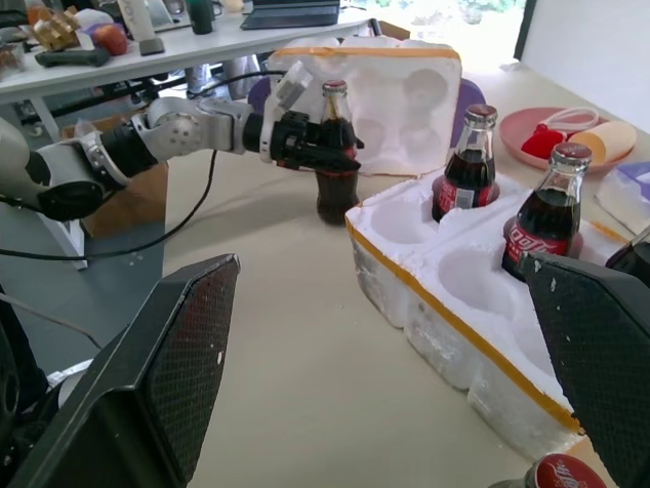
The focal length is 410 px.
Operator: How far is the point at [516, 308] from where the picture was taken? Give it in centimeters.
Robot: 33
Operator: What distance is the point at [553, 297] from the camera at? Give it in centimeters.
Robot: 9
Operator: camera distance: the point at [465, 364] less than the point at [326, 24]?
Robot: Yep.
